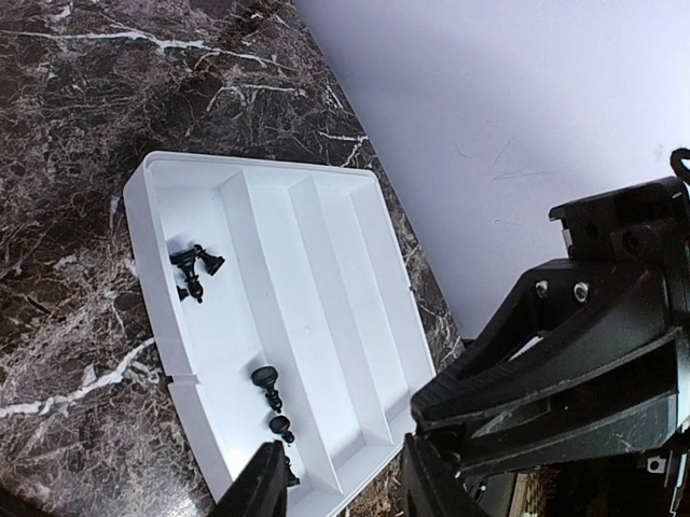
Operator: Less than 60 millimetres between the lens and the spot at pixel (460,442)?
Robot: no
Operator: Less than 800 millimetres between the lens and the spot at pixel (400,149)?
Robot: yes
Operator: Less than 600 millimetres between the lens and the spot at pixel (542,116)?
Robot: yes
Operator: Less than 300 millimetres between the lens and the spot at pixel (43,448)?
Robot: yes
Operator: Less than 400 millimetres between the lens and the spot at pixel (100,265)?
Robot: yes
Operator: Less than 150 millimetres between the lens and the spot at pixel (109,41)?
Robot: no
